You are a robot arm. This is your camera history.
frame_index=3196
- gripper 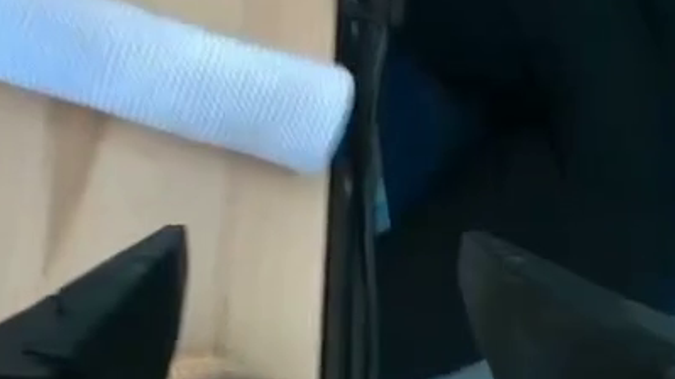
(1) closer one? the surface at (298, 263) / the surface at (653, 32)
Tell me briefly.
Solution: Going with the surface at (298, 263).
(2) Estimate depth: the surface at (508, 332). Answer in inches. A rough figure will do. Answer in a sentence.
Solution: I'd say 4 in.
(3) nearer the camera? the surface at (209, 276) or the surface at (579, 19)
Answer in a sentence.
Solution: The closer one is the surface at (209, 276).
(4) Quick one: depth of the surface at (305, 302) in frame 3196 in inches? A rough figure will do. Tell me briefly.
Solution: Approximately 11 in.
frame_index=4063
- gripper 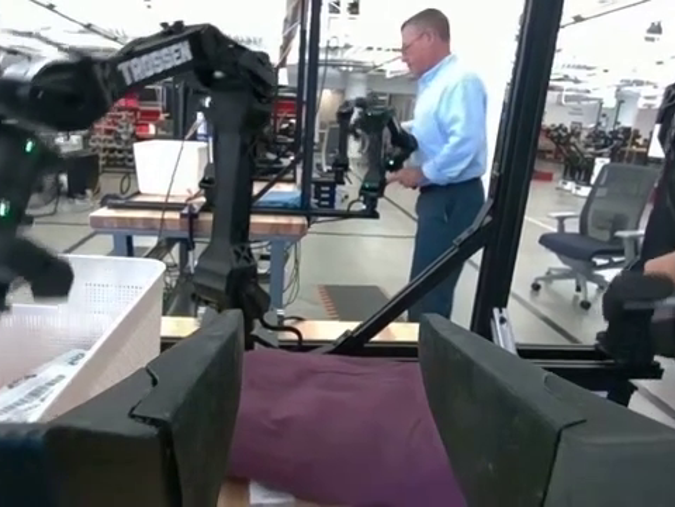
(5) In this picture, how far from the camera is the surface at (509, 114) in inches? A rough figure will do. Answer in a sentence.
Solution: It's about 24 in away.
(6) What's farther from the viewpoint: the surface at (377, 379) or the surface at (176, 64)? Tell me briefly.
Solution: Looks like the surface at (377, 379).
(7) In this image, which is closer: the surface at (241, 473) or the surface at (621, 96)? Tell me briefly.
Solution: The surface at (241, 473), I think.
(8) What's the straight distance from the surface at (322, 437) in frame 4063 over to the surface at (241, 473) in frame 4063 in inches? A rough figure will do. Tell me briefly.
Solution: 4 in
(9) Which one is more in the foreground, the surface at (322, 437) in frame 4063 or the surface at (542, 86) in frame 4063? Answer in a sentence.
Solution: The surface at (322, 437) in frame 4063 is closest.
